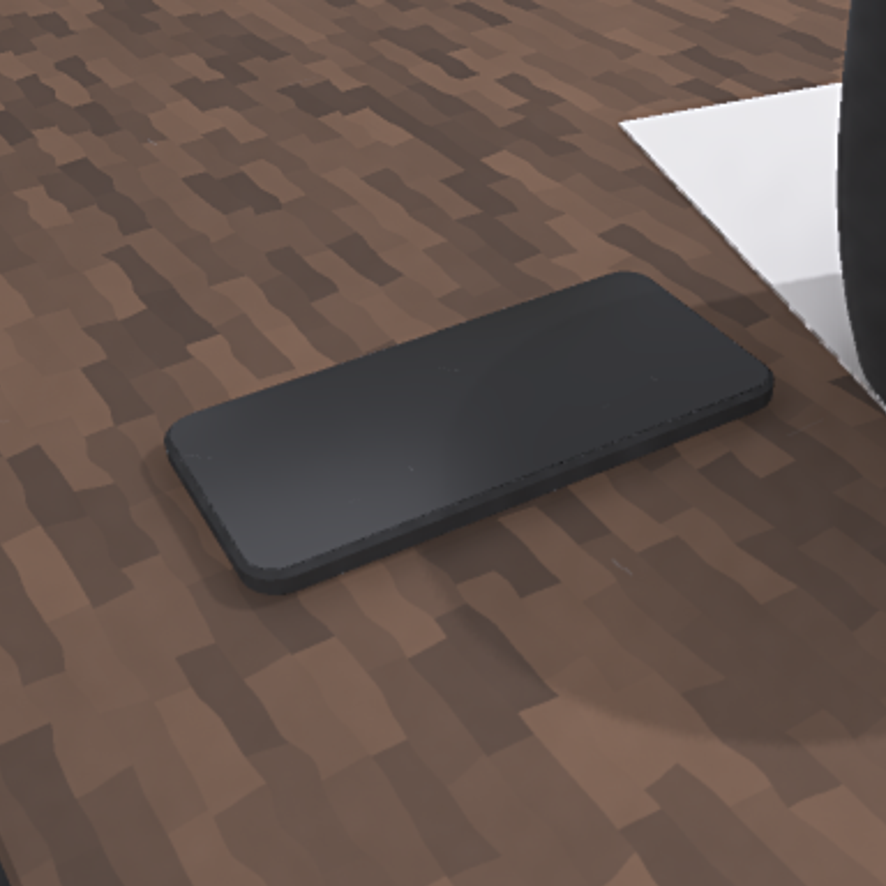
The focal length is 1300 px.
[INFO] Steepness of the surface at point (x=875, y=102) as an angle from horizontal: 88°
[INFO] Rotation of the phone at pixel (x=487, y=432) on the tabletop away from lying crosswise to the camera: 27°
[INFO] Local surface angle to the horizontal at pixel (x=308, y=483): 0°
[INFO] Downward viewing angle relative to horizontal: 37°
